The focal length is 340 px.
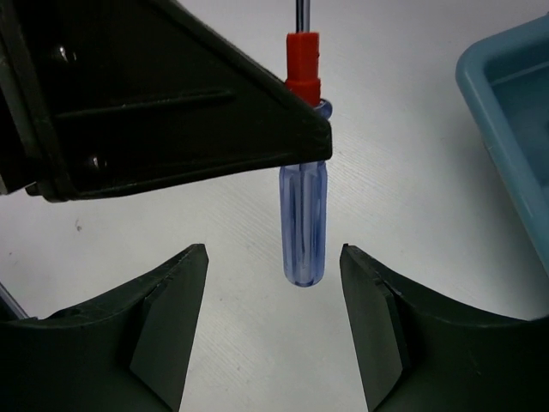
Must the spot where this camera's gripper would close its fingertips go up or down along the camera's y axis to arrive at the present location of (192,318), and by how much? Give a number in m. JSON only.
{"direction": "down", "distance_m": 0.022}

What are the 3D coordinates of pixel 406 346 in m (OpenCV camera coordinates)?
(0.030, 0.031, 0.074)

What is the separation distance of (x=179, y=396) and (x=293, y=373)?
10.74 inches

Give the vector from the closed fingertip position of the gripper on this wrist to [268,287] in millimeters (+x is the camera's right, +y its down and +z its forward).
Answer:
(-3, 72, 226)

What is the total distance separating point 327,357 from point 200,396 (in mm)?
150

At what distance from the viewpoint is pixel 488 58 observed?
0.272m

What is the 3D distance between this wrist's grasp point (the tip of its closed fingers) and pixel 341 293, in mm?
230

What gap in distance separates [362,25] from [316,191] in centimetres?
36.3

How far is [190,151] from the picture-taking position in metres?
0.103

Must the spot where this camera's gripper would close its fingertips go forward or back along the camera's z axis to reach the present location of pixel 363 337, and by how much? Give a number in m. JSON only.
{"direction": "back", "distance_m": 0.038}

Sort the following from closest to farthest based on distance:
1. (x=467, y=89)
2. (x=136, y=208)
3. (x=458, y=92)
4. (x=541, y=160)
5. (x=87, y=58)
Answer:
(x=87, y=58)
(x=467, y=89)
(x=541, y=160)
(x=458, y=92)
(x=136, y=208)

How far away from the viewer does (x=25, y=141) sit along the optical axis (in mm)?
88

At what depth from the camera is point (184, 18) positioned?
90 millimetres

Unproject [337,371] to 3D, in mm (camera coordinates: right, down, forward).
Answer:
(67, 169, 341)

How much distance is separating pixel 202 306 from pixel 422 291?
0.338m

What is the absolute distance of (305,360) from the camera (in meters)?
0.351

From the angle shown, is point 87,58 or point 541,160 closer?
point 87,58

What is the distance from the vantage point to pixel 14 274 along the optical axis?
18.65 inches

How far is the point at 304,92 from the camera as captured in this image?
0.361ft

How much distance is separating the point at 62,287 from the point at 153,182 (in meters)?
0.441

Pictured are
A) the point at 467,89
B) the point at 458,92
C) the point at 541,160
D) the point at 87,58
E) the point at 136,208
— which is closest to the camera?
the point at 87,58

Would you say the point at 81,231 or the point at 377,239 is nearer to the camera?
the point at 377,239

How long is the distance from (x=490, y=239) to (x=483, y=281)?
0.136 feet

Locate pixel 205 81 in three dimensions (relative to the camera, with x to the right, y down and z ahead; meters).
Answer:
(-0.019, -0.035, 0.097)

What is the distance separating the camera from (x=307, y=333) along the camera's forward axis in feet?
1.166

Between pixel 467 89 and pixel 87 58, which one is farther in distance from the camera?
pixel 467 89

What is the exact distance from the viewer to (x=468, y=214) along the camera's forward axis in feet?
1.103
